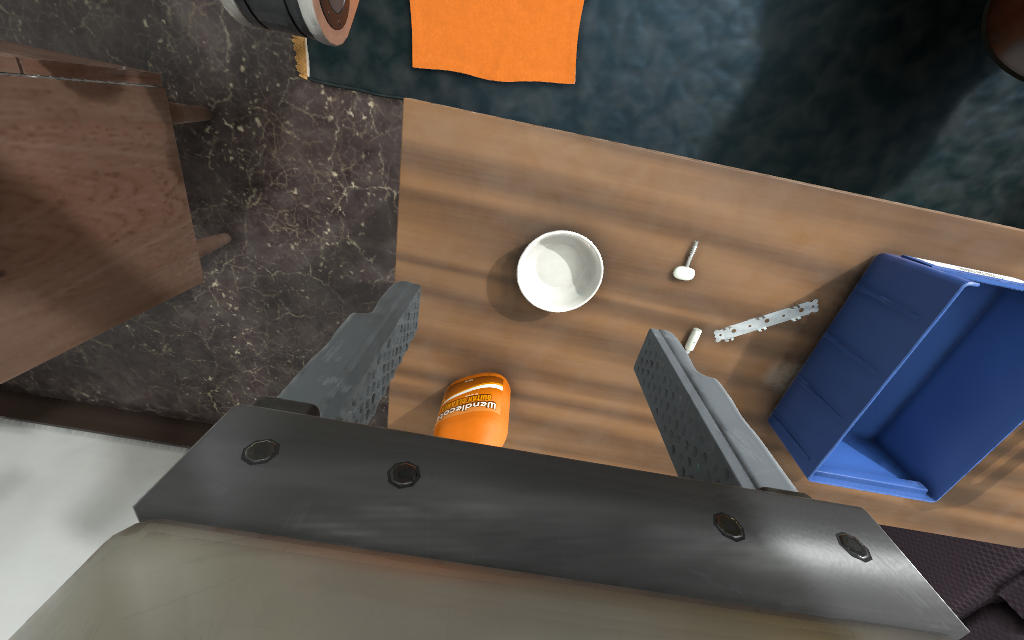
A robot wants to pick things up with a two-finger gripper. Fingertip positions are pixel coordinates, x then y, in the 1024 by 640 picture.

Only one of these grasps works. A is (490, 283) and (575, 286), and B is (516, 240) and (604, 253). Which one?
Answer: B

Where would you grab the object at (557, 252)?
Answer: [[515, 246], [604, 254]]

